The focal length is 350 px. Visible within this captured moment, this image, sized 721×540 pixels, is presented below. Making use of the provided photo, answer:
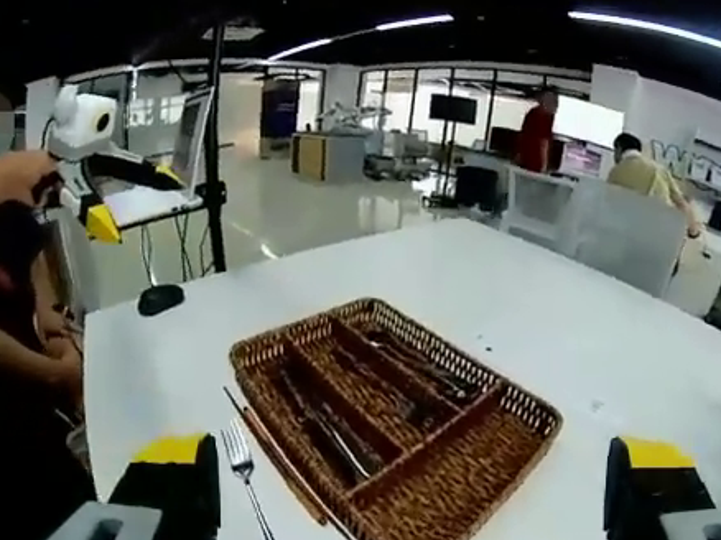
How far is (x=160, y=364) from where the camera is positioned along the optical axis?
457mm

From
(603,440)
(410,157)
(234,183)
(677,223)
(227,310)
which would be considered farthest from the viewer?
(410,157)

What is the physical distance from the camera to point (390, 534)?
0.839 feet

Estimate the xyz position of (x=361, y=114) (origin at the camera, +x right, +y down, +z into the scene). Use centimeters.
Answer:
(-4.7, -271.3, 565.8)

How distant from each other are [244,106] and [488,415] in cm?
714.8

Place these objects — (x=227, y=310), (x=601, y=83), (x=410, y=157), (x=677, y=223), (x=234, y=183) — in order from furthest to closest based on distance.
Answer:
(x=410, y=157) → (x=234, y=183) → (x=601, y=83) → (x=677, y=223) → (x=227, y=310)

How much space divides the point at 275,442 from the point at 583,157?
3.313 m

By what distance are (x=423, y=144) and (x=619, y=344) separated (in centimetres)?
560.1

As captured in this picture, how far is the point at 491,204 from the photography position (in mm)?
4328

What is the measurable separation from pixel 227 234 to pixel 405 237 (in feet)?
8.885

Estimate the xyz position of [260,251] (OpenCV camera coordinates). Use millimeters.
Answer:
(-881, -171, 2987)

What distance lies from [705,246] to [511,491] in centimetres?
276.5

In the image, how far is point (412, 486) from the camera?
305mm

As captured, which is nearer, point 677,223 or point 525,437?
point 525,437

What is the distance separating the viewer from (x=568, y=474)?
309mm

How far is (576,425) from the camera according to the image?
38.4 cm

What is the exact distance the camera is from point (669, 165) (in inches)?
119.94

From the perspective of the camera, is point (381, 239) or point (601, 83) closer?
point (381, 239)

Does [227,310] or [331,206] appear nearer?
[227,310]

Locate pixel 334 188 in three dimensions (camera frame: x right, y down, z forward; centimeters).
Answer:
(-39.6, -121.9, 511.9)

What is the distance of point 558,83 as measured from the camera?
4.428 m

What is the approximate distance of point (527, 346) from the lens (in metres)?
0.564

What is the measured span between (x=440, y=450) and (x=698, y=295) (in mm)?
2759
